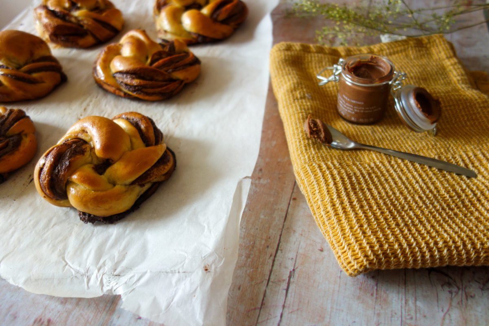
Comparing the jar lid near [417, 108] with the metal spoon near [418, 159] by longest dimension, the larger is the metal spoon.
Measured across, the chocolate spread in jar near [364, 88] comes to 0.061 m.
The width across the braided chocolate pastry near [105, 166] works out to 0.113 m.
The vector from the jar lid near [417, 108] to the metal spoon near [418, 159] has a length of 0.047 m.
